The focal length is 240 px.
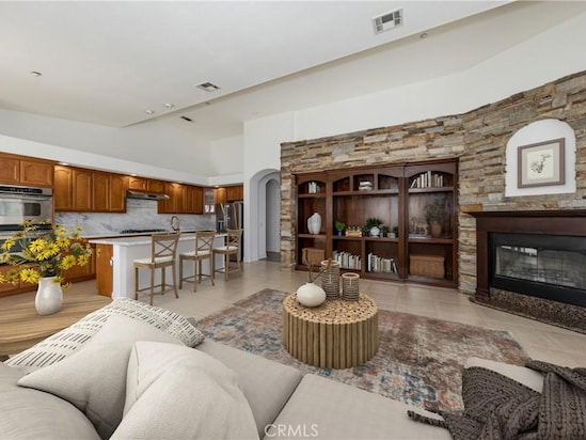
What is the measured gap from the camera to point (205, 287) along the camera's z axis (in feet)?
13.9

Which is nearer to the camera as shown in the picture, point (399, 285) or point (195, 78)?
point (195, 78)

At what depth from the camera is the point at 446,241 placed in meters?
3.95

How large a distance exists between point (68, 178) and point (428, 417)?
6349 mm

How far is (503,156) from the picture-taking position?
127 inches

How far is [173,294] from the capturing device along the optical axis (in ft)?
12.8

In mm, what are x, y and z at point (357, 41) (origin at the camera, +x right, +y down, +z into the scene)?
(751, -2058, 2733)

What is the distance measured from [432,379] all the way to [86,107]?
6.30 meters

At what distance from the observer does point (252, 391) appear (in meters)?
1.04

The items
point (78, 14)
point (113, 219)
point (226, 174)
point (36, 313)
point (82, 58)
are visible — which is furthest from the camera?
point (226, 174)

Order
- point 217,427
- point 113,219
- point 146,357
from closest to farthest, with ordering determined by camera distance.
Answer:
point 217,427 → point 146,357 → point 113,219

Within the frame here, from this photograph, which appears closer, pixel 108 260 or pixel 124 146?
pixel 108 260

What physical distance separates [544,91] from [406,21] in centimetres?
204

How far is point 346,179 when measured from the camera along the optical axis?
5164 millimetres

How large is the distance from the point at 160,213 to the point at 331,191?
4593 millimetres

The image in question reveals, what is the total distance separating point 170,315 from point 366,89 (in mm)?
4784

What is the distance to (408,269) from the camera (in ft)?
14.3

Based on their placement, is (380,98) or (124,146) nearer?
(380,98)

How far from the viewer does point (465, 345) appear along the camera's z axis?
218 cm

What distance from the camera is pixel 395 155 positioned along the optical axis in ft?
14.4

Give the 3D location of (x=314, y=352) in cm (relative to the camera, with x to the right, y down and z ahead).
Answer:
(18, 104, 188)

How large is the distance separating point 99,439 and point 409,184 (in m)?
4.76

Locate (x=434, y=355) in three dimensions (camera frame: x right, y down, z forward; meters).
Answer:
(1.25, 1.18, 2.04)
